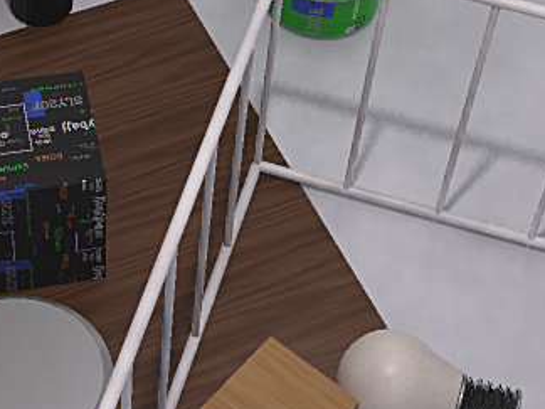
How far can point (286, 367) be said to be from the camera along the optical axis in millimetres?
683

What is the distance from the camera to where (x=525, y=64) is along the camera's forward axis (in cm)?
86.0

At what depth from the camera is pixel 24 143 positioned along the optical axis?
27.62 inches

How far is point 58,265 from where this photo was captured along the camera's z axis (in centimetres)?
73.9

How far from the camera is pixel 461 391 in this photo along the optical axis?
698mm

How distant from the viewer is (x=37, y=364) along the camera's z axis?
601mm

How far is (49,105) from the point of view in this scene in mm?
715

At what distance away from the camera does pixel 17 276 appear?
0.739 m

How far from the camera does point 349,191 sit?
0.792 meters
